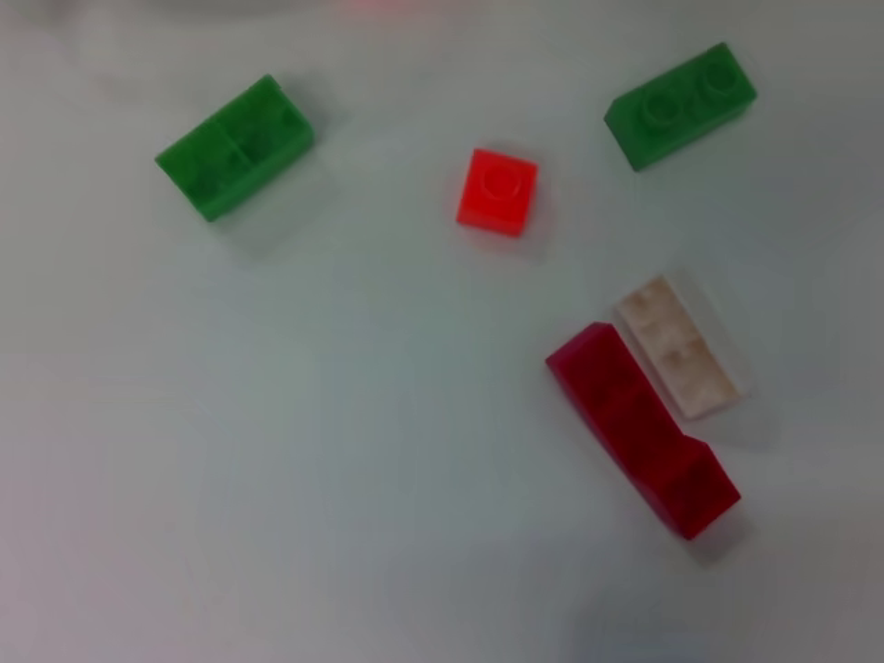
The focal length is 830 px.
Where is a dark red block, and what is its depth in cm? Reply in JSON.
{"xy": [642, 430], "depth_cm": 18.9}
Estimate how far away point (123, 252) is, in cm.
19.6
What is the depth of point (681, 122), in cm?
19.8
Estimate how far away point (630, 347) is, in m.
0.199
